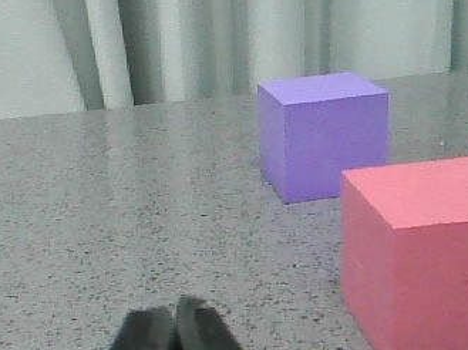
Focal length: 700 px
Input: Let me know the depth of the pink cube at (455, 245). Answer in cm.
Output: Roughly 23.4 centimeters.
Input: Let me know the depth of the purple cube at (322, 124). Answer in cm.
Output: Roughly 39.0 centimeters.
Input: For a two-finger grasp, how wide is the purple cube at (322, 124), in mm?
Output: Roughly 76 millimeters.
